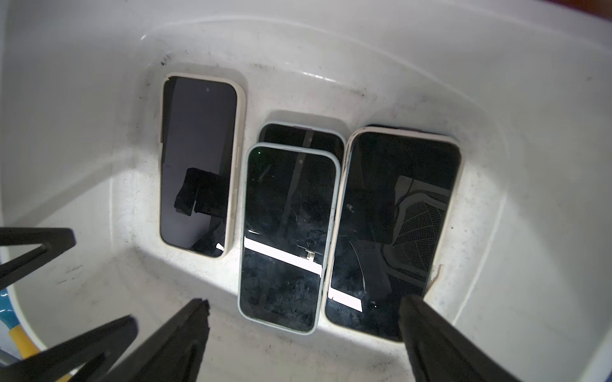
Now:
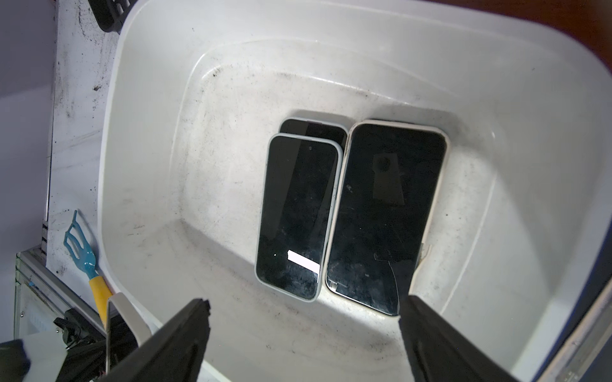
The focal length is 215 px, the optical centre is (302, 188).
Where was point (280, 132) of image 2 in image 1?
[261, 141]
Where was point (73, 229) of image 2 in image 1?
out of view
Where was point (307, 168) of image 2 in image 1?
[297, 185]
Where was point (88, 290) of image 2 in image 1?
[9, 340]
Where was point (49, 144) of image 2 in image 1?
out of view
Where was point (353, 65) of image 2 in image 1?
[350, 58]
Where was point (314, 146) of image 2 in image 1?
[305, 159]
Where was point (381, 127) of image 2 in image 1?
[386, 136]
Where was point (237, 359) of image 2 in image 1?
out of view
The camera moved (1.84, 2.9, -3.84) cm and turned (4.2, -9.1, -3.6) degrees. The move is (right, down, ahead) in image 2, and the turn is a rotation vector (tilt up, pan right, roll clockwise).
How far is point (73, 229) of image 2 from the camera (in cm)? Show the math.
In image 1: out of view, so can't triangulate
Depth ≈ 40.6 cm
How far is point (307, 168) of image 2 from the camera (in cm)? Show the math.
In image 1: (297, 185)
Lens distortion: small
With the camera's turn undone = (297, 185) rotated by (-4.2, 9.1, 3.6) degrees = (331, 202)
Disparity in y = 202 - 168 = 34 px
Pixels from centre = 202 - 188 = 14 px
Depth = (focal length * move down - pixels from centre * move ahead) / disparity = (215 * 2.9 - 14 * (-3.84)) / 34 = (623.5 - (-53.76)) / 34 = 677.26 / 34 = 19.9 cm
